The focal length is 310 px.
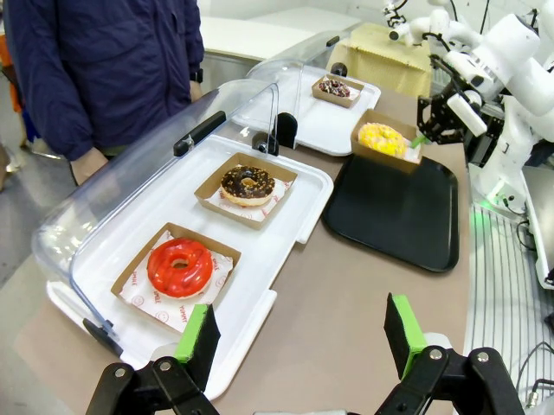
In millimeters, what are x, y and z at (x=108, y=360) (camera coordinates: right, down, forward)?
(-229, 180, 338)

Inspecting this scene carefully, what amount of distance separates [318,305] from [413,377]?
355 millimetres

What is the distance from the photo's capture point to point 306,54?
631 mm

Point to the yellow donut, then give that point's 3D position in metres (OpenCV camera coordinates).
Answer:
(381, 139), at (0.183, -0.158, 0.551)

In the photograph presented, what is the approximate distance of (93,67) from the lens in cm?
45.9

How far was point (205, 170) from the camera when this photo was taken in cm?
59.4

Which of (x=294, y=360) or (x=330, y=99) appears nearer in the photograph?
(x=294, y=360)

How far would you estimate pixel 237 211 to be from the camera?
51.9 cm

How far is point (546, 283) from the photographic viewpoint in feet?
1.853

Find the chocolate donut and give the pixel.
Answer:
[248, 183]

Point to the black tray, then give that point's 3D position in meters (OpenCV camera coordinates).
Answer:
(394,212), at (0.214, -0.023, 0.578)

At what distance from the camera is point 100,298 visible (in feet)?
1.277

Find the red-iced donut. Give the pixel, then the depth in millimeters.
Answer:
(179,267), 411 millimeters

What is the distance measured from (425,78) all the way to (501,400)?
1.767 metres

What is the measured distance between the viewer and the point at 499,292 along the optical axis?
2.084 ft

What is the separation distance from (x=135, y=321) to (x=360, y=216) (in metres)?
0.412

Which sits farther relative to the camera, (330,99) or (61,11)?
(330,99)

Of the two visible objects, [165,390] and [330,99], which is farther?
[330,99]

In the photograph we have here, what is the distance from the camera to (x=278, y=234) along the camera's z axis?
503mm

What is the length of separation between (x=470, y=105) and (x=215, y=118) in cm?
39.2

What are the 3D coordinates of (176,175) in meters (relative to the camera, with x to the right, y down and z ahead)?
(-0.208, -0.095, 0.578)
